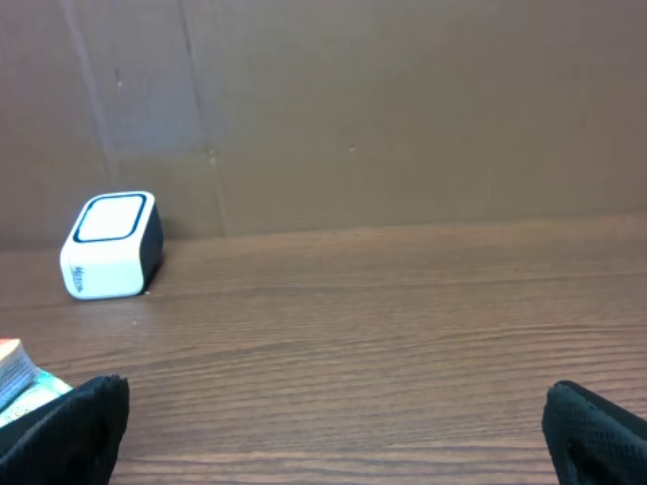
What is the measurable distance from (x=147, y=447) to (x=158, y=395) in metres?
0.05

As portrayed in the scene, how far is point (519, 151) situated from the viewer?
587 millimetres

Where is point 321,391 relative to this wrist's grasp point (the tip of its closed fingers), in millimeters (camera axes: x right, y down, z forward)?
(-4, 84, 253)

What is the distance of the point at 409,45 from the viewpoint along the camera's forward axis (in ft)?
1.75

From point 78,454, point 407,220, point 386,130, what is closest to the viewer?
point 78,454

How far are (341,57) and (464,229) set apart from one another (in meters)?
0.28

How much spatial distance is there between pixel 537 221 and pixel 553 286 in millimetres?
181

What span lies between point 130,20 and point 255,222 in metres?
0.30

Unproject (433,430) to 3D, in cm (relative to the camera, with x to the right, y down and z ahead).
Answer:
(7.7, 13.2, 30.4)

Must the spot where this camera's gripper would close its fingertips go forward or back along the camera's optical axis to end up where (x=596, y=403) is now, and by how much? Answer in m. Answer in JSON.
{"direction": "back", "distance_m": 0.017}

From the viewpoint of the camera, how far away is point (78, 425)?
3.17 inches

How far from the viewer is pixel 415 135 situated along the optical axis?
0.58 m

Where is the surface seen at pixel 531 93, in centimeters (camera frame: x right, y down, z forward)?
(26.9, -19.3, 55.3)

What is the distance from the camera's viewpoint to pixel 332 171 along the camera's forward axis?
23.88 inches

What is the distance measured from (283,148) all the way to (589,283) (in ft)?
1.32

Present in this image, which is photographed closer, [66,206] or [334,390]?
[334,390]

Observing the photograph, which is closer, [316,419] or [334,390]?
[316,419]

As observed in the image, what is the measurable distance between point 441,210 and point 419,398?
353mm

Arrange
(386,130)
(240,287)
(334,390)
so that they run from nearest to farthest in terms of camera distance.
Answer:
(334,390) < (240,287) < (386,130)

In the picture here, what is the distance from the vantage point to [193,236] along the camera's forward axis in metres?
0.66

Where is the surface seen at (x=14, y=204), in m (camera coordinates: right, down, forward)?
(-0.452, -0.056, 0.648)

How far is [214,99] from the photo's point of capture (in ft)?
1.87

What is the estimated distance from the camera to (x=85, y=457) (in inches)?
3.29

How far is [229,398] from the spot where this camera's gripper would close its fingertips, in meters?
0.28

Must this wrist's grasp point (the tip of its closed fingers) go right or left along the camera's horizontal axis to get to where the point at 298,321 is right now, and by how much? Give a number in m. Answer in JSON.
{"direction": "left", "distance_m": 0.027}

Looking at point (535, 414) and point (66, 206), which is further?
point (66, 206)

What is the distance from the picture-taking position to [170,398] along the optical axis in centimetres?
35.6
